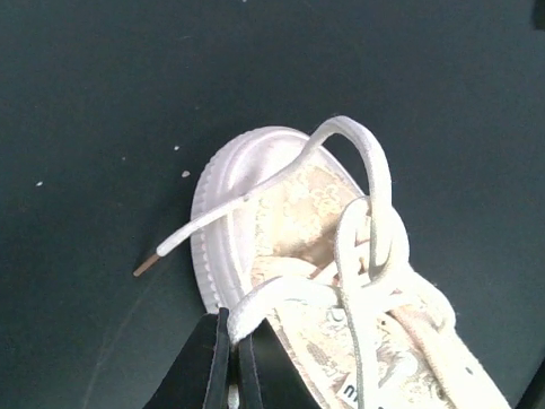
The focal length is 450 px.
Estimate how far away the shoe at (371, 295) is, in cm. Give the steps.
True size ~ 16.6 cm
Edges: (207, 167), (504, 398)
Apparent size = sqrt((504 - 207)**2 + (398 - 167)**2) = 376 px
Distance from the camera = focal length * true size / apparent size = 450 * 16.6 / 376 = 19.9 cm
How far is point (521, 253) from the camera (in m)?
0.30
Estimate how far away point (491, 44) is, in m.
0.38
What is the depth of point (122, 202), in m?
0.24
